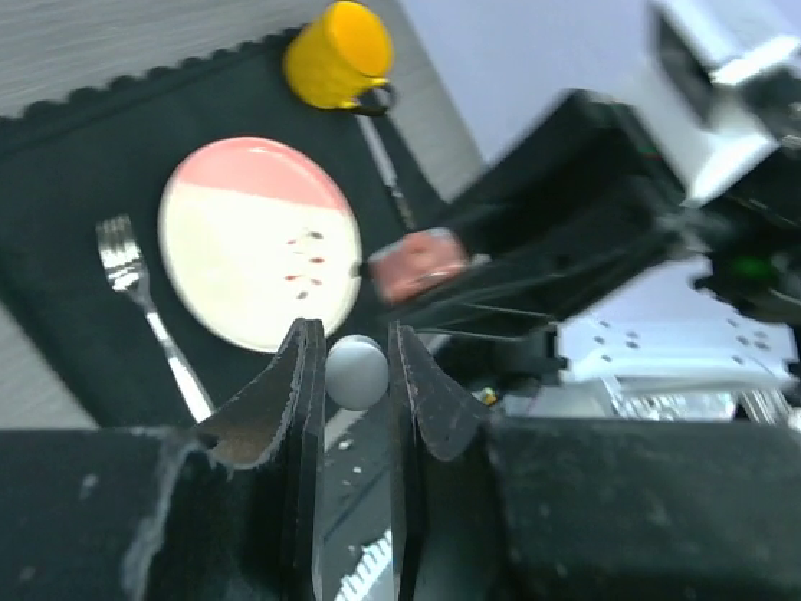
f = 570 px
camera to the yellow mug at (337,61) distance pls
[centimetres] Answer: The camera is 56.1 centimetres from the yellow mug at (337,61).
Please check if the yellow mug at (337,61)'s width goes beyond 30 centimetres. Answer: No
